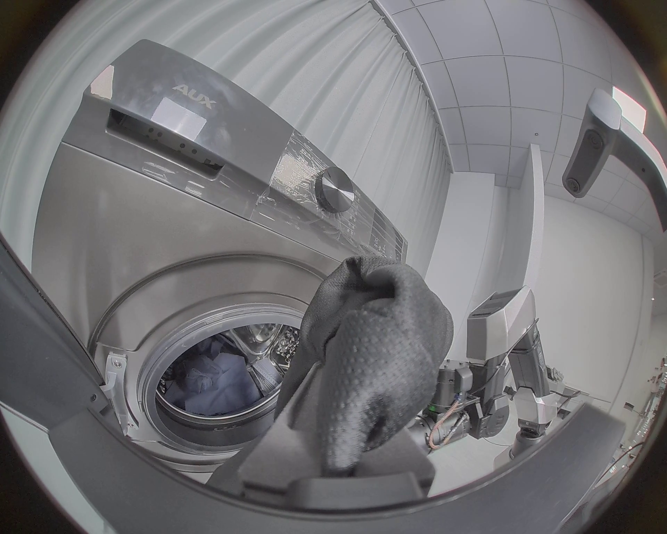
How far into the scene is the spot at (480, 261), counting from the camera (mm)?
2026 millimeters
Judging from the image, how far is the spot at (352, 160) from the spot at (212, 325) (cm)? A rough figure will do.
102 centimeters
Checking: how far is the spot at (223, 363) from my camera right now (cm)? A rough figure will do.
42 centimeters
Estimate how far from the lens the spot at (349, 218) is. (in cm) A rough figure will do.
26 centimeters
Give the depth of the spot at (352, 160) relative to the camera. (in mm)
910 millimeters
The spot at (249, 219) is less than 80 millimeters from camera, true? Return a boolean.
false
